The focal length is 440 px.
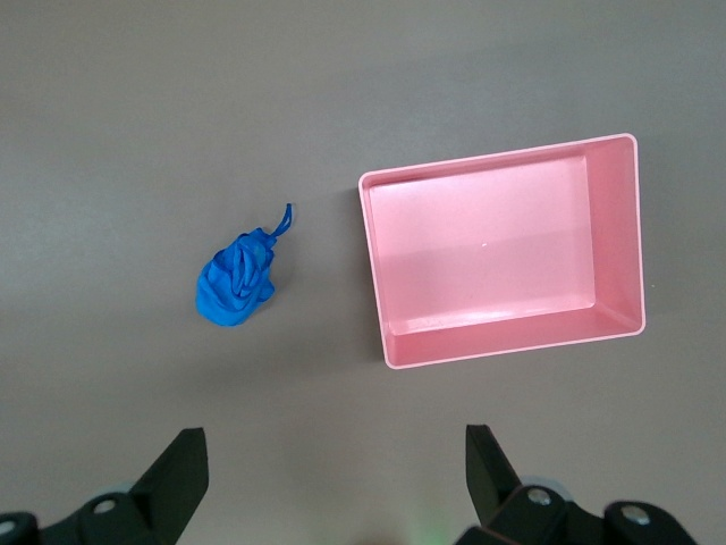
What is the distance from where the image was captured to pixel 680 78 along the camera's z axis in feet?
1.866

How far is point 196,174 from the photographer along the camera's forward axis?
0.602 m

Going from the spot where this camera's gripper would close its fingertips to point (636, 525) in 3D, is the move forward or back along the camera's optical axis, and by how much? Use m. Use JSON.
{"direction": "back", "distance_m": 0.072}

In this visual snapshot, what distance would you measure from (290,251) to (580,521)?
0.547 m

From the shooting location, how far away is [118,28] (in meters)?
0.569

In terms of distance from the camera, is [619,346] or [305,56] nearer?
[305,56]

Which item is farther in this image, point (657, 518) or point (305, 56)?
point (305, 56)

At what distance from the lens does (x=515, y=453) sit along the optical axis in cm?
66.5

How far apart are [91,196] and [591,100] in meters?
0.694

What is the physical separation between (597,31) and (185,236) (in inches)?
24.17

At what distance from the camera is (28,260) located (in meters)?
0.626

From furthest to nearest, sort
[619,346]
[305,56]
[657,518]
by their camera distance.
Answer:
[619,346] > [305,56] > [657,518]

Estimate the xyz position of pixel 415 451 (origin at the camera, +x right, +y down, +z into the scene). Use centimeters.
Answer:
(7.6, 27.0, 66.7)

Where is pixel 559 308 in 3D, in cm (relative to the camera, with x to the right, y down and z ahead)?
(27.7, 4.8, 62.4)

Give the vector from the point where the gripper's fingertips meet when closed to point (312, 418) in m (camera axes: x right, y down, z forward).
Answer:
(-0.070, 0.158, 0.498)

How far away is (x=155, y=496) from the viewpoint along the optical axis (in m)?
0.115

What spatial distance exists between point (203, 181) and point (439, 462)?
1.772 ft

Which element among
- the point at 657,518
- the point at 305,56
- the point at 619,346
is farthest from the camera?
the point at 619,346

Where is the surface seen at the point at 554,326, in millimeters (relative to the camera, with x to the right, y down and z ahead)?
(252, 70, 585)

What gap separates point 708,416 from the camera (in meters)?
0.650

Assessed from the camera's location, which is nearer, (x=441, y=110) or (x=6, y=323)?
(x=441, y=110)

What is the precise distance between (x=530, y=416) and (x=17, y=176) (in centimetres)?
81.2

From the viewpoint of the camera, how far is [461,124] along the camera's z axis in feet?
1.913

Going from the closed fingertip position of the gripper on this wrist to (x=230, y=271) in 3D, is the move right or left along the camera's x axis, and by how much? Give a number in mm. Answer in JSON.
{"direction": "left", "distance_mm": 172}

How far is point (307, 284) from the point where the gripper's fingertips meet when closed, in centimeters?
47.0

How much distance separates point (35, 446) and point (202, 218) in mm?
453

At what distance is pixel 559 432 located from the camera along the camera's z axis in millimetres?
658
